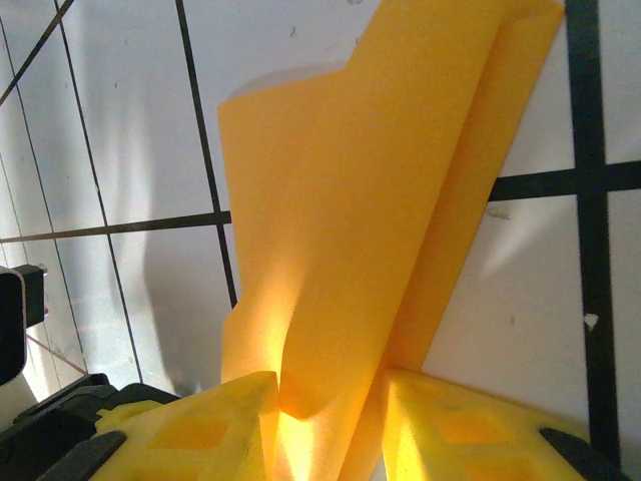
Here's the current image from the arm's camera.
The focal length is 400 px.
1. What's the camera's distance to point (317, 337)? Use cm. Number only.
9.7
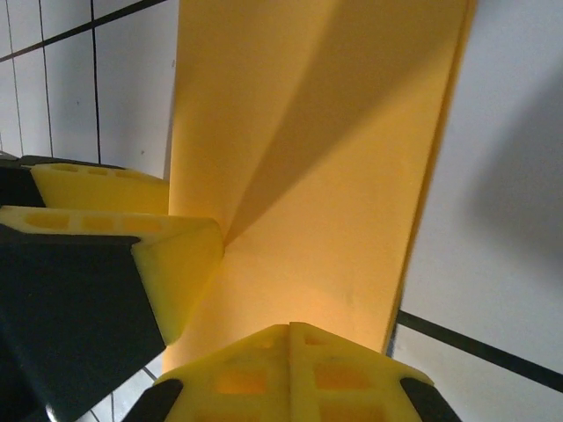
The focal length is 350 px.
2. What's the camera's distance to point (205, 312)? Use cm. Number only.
15.7
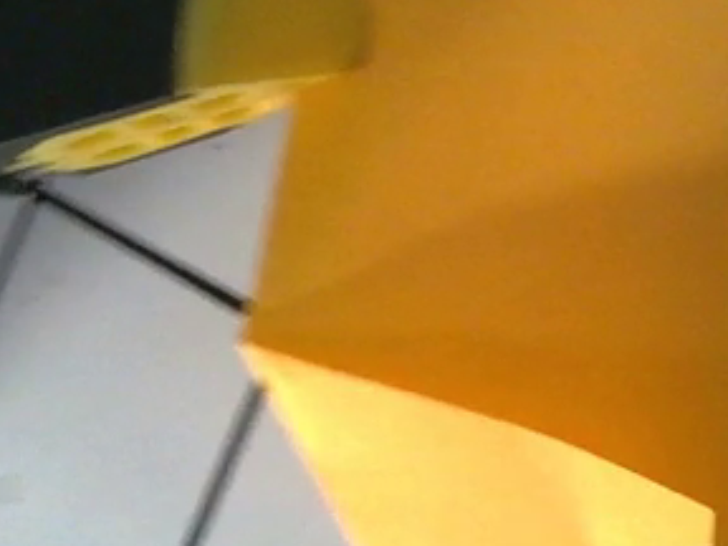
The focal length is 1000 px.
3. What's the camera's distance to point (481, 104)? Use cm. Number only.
18.7
